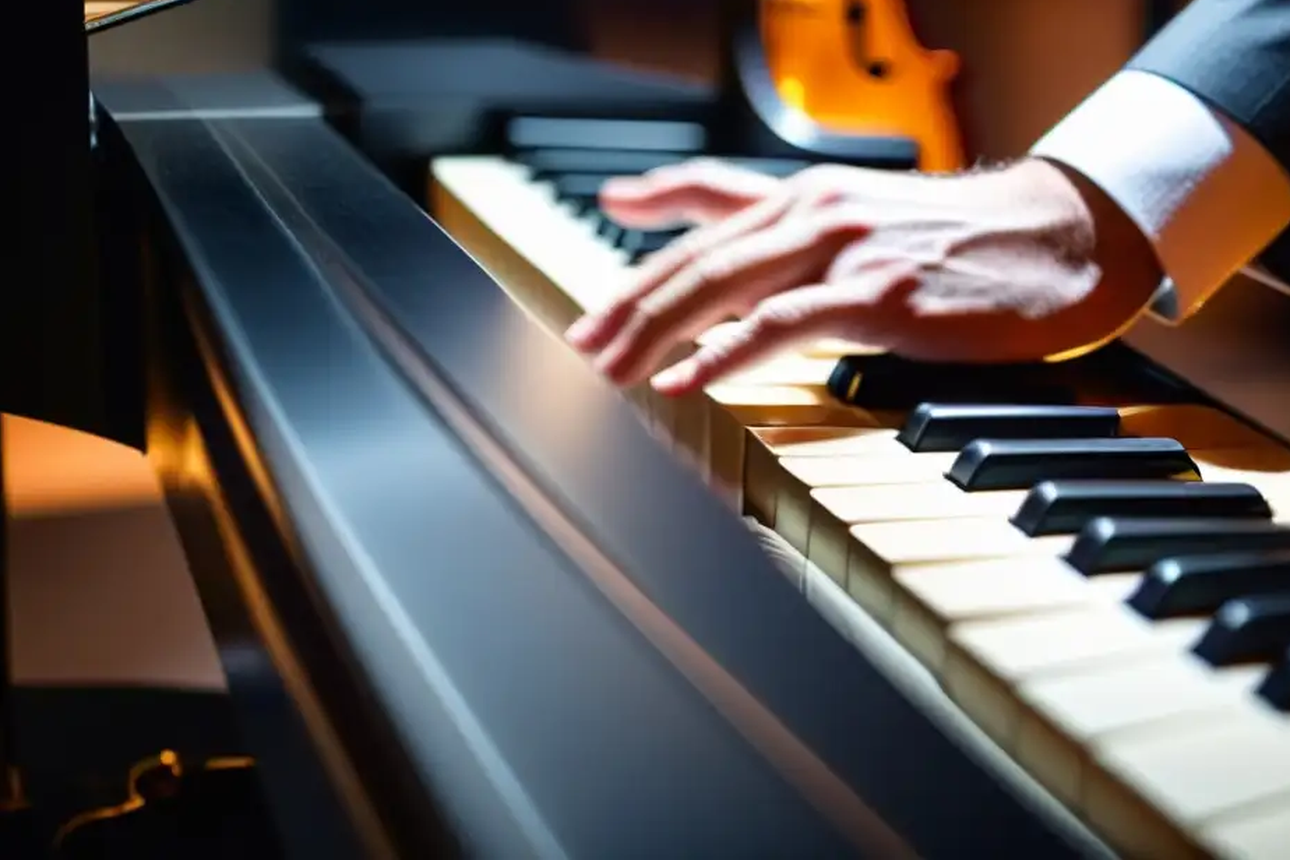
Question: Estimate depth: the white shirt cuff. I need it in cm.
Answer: Roughly 77.6 centimetres from the viewpoint.

